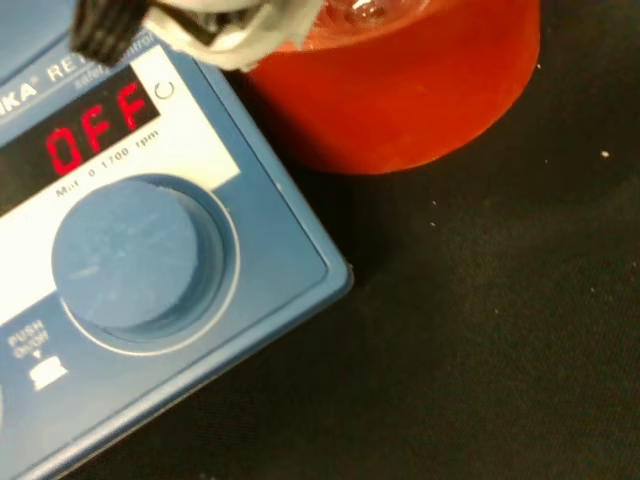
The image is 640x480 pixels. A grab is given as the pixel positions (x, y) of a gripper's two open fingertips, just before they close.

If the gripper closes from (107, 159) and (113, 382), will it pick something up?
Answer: Yes

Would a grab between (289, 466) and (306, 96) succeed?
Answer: No

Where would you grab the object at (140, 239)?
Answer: [[92, 381], [196, 143]]

